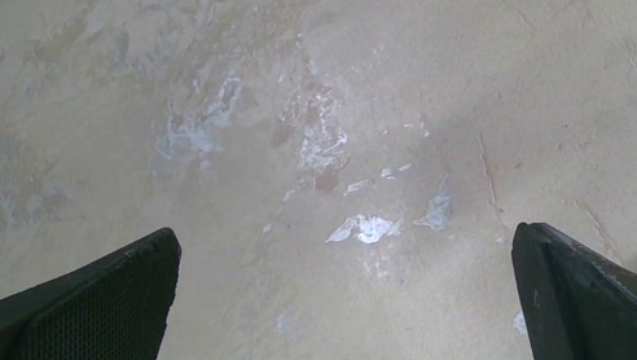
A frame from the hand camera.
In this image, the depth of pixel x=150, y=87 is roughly 345 mm.
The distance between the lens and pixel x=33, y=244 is 381 mm.
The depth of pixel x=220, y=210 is 331 mm.
